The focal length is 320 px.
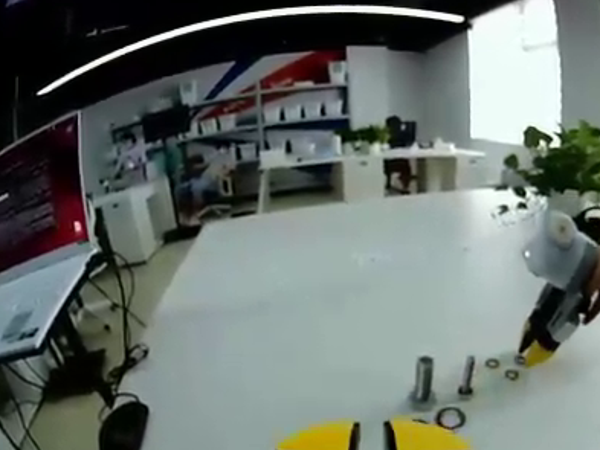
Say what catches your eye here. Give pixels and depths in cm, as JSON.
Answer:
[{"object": "potted plant", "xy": [567, 165], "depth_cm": 71.7}]

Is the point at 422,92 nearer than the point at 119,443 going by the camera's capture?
No

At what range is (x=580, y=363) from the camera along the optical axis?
0.283 meters

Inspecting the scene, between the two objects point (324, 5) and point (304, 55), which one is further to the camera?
point (304, 55)

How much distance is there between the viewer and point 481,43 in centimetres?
346.9

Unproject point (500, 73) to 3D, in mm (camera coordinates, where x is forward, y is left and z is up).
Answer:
(3194, -2347, 2043)

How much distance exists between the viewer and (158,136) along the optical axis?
3968mm

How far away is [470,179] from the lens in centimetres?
335.4

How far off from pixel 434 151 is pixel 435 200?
2.576 metres

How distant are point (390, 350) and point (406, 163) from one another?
4080 millimetres

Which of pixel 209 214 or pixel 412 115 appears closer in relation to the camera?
pixel 209 214

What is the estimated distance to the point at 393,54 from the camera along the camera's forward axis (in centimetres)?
536.8

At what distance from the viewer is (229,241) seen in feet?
3.259

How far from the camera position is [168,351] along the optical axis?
1.589 ft

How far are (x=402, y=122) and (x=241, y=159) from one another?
2919 millimetres

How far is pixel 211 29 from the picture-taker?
183.87 inches

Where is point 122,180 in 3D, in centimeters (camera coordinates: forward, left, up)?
(512.4, 318.1, 88.9)

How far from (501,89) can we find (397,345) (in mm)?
4099
